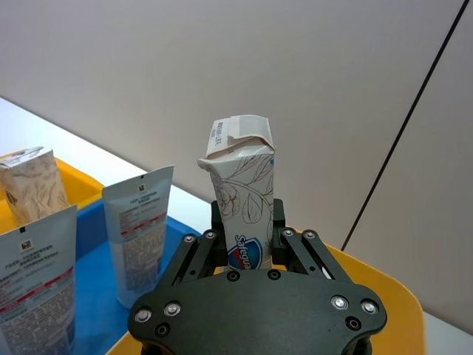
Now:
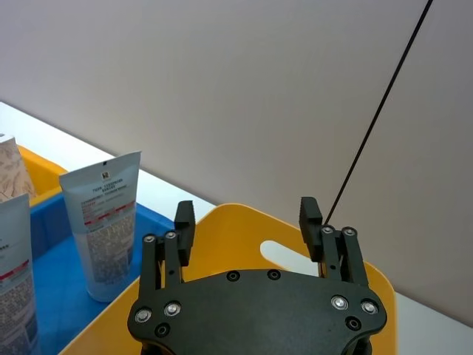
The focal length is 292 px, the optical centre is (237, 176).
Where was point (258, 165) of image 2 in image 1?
[280, 178]
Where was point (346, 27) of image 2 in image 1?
[371, 46]
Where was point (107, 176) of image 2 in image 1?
[143, 189]
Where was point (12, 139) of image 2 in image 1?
[51, 151]
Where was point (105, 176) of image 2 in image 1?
[141, 189]
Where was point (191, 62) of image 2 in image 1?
[217, 79]
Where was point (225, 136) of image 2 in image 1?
hidden
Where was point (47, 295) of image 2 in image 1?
[80, 301]
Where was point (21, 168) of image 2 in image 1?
[56, 178]
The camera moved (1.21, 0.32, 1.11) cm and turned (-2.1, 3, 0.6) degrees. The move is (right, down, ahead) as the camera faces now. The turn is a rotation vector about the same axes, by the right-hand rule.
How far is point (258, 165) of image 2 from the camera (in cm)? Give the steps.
Same point in image 1: (280, 178)
Lens distortion: small
Without the rotation = (280, 178) rotated by (2.1, -3, -0.6) degrees = (264, 167)
Disparity in x = 264 - 258 = 6 px, too small to triangulate
Depth by eye ~ 43.9 cm
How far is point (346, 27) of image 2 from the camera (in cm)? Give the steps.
Same point in image 1: (371, 46)
Lens distortion: small
Without the rotation = (371, 46) rotated by (2.1, -3, -0.6) degrees = (354, 35)
Disparity in x = 354 - 346 = 8 px, too small to triangulate
Depth by eye ~ 30.9 cm
